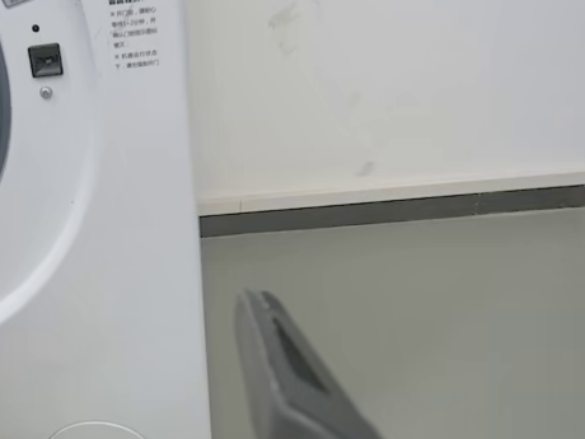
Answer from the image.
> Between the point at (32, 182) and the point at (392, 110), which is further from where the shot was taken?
The point at (392, 110), I'd say.
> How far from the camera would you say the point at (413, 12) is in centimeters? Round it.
Its depth is about 104cm.
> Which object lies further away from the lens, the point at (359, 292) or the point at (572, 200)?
The point at (572, 200) is the farther one.
